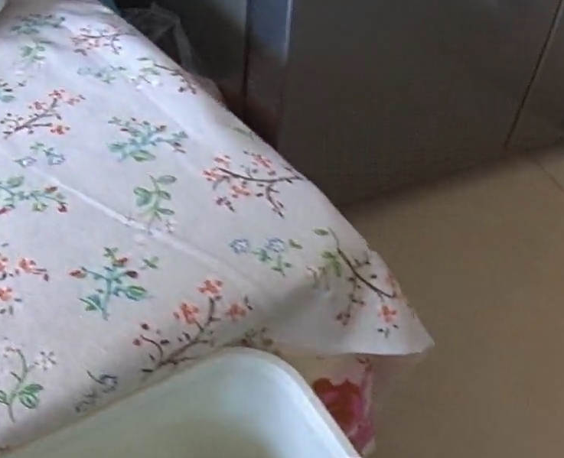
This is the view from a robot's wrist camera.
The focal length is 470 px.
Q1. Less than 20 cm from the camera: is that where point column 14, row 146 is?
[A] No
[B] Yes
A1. A

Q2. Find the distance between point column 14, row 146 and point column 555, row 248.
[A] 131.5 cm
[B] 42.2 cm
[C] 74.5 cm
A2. C

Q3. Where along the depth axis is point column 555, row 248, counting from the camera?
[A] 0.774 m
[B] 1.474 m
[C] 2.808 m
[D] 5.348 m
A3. A

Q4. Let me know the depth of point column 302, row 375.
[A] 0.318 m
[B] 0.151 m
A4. A

